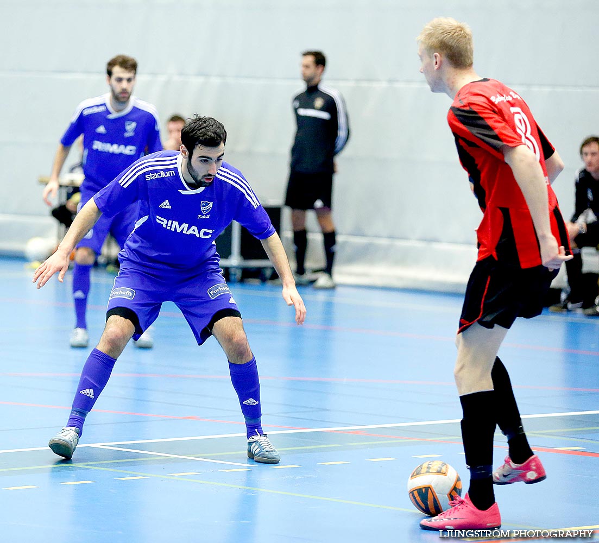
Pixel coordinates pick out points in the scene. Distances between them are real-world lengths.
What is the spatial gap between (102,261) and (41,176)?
377cm

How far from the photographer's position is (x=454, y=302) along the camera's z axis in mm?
28094

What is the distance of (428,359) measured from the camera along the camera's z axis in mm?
18734

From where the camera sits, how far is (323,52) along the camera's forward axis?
105ft

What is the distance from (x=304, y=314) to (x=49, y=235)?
2641 cm

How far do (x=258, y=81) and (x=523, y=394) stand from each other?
18.0m

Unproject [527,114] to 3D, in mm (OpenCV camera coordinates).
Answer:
(830, -573, 8781)

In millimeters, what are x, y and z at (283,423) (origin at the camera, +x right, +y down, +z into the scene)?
(-85, 824, 13031)

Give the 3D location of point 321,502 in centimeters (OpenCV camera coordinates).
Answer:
(9, 91, 946)

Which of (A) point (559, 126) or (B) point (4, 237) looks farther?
(B) point (4, 237)

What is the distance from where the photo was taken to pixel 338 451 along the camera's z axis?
11.6m

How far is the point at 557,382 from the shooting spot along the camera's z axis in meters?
16.7

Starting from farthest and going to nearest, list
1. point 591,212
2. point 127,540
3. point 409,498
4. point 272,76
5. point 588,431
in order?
1. point 272,76
2. point 591,212
3. point 588,431
4. point 409,498
5. point 127,540

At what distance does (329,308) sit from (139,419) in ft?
41.6

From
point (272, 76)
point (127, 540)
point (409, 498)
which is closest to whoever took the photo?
point (127, 540)

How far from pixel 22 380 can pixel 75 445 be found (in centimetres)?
465

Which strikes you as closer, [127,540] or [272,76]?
[127,540]

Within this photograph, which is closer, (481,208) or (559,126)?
(481,208)

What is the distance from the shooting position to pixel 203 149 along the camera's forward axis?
35.4 ft

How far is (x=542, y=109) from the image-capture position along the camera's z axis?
28234 millimetres

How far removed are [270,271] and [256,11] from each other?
382 cm

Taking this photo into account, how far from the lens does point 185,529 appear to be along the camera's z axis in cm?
852

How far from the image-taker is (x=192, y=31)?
34.2 meters
